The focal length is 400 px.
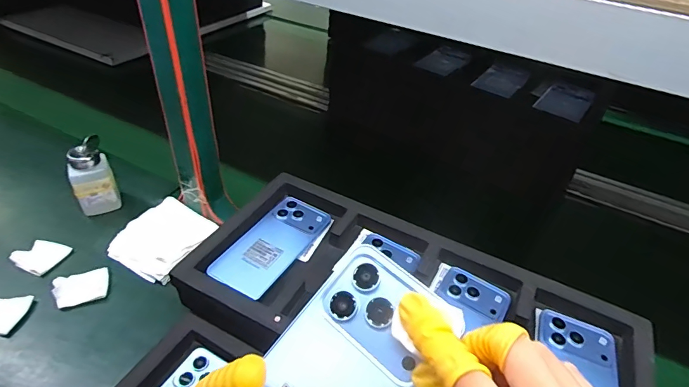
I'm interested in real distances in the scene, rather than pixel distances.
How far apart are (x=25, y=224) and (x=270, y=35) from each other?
1.118 metres

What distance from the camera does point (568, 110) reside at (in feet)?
2.161

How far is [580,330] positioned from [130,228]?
1.952ft

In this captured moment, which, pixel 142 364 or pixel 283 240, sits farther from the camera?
pixel 283 240

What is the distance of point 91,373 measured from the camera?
0.438 m

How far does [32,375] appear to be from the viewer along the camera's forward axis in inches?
16.86

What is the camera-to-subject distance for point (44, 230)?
0.564 metres

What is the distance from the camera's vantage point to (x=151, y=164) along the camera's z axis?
938 millimetres

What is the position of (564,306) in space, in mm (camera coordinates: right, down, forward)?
(250, 129, 453)

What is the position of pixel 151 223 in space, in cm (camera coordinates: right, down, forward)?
(-28.7, 4.4, 59.4)

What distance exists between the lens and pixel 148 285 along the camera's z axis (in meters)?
0.526

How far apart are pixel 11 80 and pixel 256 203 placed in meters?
0.607

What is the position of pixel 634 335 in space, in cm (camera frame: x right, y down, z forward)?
(30.6, 15.1, 42.2)

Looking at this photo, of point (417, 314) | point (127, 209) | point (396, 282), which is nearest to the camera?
point (417, 314)

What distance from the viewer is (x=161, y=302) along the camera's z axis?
507mm

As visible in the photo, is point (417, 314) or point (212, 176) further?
point (212, 176)

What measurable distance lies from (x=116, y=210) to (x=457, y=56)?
66.4cm

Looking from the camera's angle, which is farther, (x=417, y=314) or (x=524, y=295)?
(x=524, y=295)

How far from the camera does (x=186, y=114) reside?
501 millimetres

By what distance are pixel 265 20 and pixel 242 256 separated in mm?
1262

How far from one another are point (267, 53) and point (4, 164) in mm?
994

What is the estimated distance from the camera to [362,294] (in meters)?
0.223

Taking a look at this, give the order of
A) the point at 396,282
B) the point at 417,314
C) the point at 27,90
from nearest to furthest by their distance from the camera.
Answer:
the point at 417,314 → the point at 396,282 → the point at 27,90
